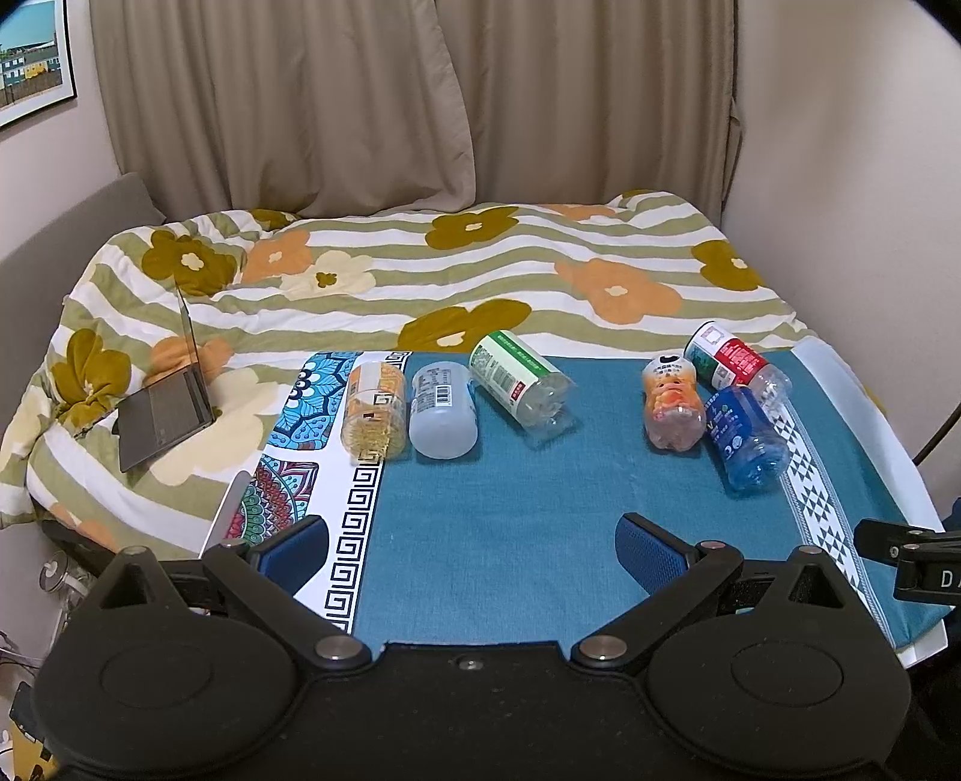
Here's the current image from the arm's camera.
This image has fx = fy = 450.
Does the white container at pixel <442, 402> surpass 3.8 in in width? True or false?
False.
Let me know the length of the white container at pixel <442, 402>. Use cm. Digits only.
8.9
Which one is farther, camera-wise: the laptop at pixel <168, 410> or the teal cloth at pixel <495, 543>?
laptop
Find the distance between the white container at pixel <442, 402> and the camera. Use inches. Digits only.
14.7
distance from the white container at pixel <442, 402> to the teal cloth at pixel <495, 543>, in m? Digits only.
0.124
